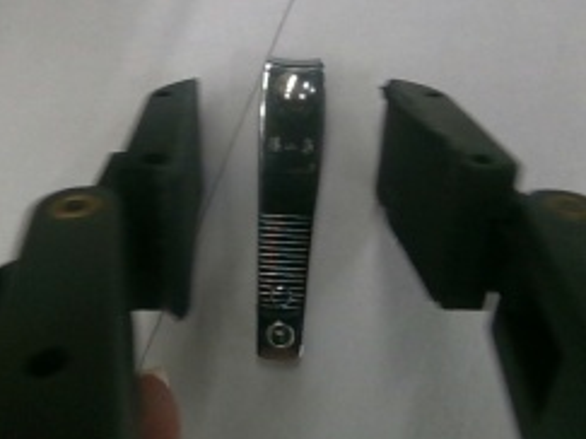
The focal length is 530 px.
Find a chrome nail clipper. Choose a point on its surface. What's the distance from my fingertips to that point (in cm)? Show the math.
Where the fingertips would meet: pixel (281, 148), depth ≈ 10.8 cm
Chrome nail clipper: pixel (290, 208), depth ≈ 10.1 cm
Forward = object depth − fingertip depth = 10.1 − 10.8 = -0.7 cm
Right of the fingertips ≈ 0.2 cm
Down from the fingertips ≈ 1.2 cm
Distance = √(forward² + right² + down²) = √((-0.7)² + 0.2² + 1.2²) = 1.4 cm
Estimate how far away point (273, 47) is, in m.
0.110
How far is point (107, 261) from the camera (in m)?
0.061
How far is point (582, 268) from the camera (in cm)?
6.1
